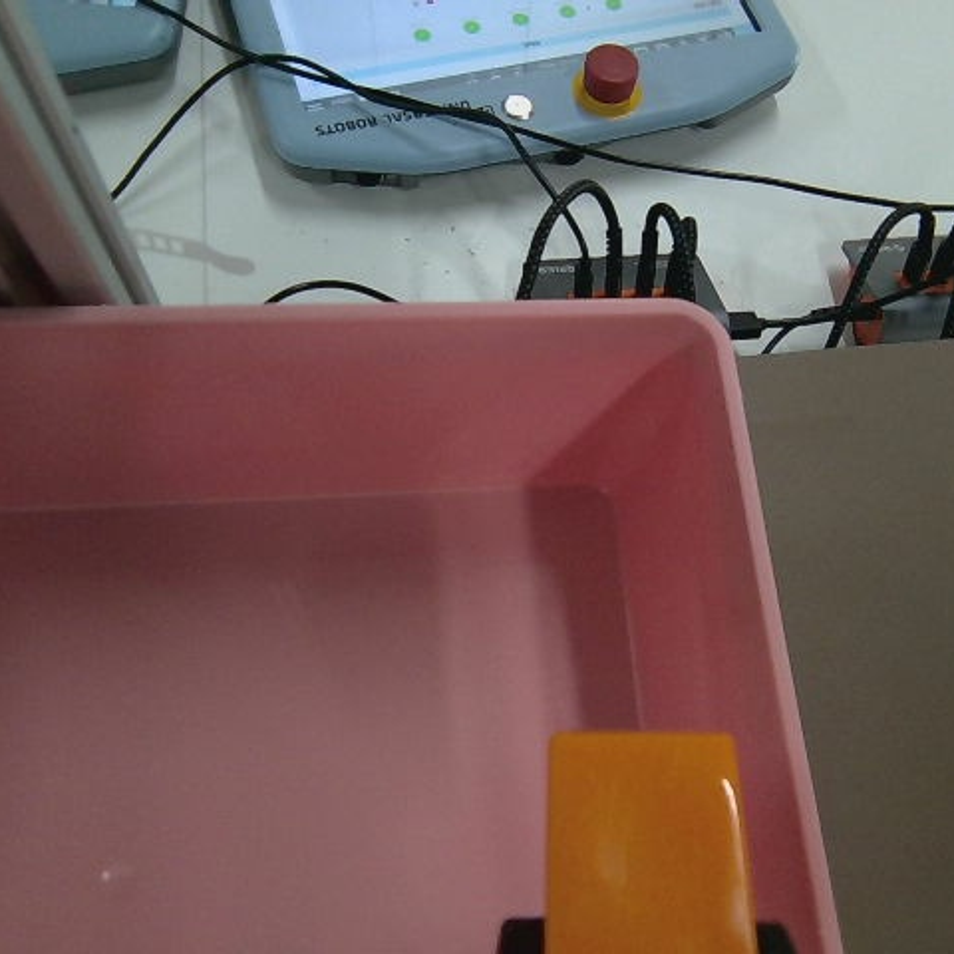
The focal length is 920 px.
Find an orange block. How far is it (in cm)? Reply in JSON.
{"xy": [648, 845], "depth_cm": 12.0}
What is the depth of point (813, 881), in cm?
18.2
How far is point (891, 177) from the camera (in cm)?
55.0
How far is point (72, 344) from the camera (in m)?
0.212
